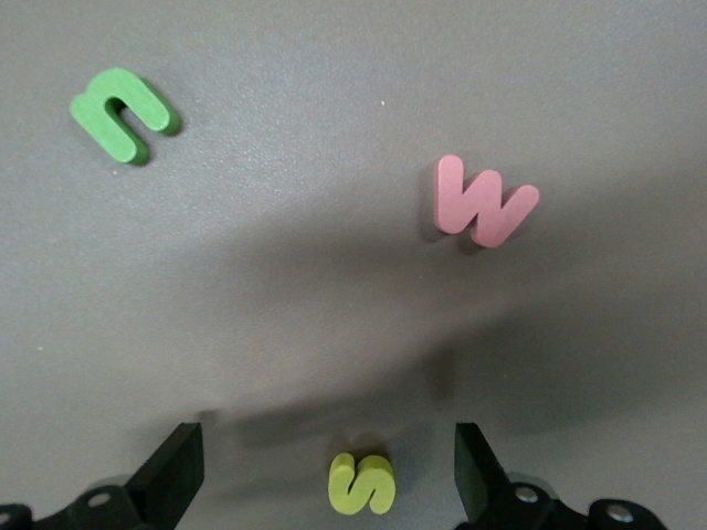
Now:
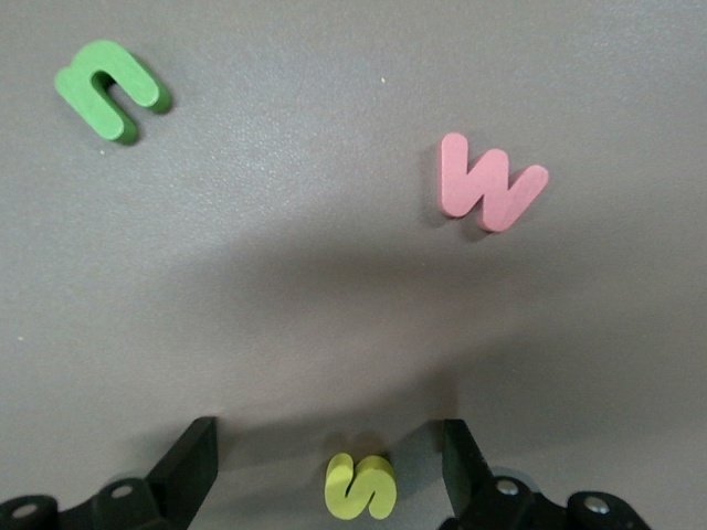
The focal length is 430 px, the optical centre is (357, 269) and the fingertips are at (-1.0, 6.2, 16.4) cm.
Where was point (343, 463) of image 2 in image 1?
[345, 463]
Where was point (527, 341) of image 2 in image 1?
[522, 335]
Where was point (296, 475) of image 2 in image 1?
[296, 466]
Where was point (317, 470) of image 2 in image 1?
[319, 467]
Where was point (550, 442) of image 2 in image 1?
[547, 424]
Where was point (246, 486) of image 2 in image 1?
[243, 476]
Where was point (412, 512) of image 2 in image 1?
[410, 507]
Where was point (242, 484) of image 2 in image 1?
[239, 474]
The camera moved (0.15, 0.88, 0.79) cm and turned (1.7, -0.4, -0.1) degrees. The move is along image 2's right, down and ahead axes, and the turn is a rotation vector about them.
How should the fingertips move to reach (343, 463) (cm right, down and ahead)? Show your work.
Same point in image 1: (345, 463)
Lens distortion: small, but the parallax is too slight for a reliable depth
Depth ≈ 14.4 cm
Right of the camera = (x - centre x) · depth / focal length = (343 - 357) · 14.4 / 430 = -0.5 cm
Down from the camera = (y - centre y) · depth / focal length = (463 - 269) · 14.4 / 430 = 6.5 cm
From the fingertips = (right, down, depth) - fingertips = (-0.5, 6.5, 14.4) - (-1.0, 6.2, 16.4) = (0.5, 0.3, -2.0) cm
Between the fingers? yes
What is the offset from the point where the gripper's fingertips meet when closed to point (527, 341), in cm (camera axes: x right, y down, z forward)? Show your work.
Same point in image 1: (522, 335)
Lens distortion: small
Corrected for the turn = (522, 335) rotated by (-1.7, 0.4, 0.1) degrees = (526, 349)
Disparity in y = 349 - 341 = 8 px, too small to triangulate
Depth ≈ 14.6 cm
Right of the camera = (x - centre x) · depth / focal length = (527 - 357) · 14.6 / 430 = 5.8 cm
Down from the camera = (y - centre y) · depth / focal length = (341 - 269) · 14.6 / 430 = 2.4 cm
From the fingertips = (right, down, depth) - fingertips = (5.8, 2.4, 14.6) - (-1.0, 6.2, 16.4) = (6.8, -3.8, -1.8) cm
Between the fingers? no
